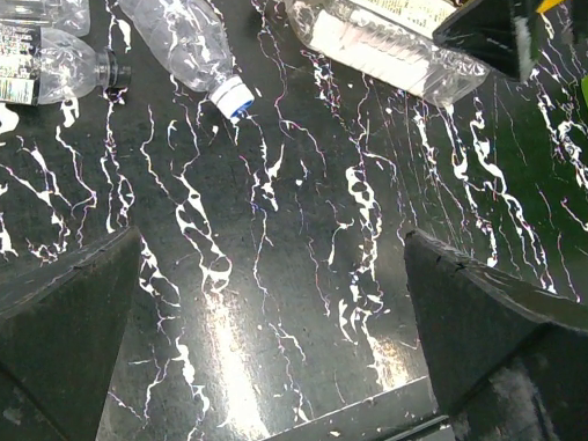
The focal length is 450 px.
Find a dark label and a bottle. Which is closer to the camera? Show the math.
Dark label: pixel (8, 50), depth ≈ 31.2 cm
Bottle: pixel (175, 21), depth ≈ 36.7 cm
Compare the depths: 31.2 < 36.7
Closer to the camera: dark label
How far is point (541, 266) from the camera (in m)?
0.481
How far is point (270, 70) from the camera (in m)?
0.445
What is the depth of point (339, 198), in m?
0.427
